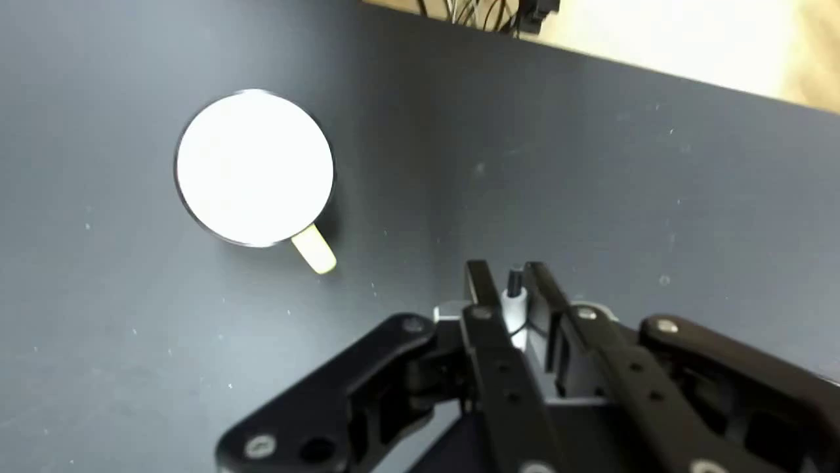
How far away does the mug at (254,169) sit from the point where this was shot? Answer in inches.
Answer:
11.9 inches
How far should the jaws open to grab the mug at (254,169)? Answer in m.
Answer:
0.095 metres
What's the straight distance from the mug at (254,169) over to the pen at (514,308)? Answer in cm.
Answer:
20.8 centimetres
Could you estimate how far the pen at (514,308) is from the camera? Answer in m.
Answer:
0.159 metres
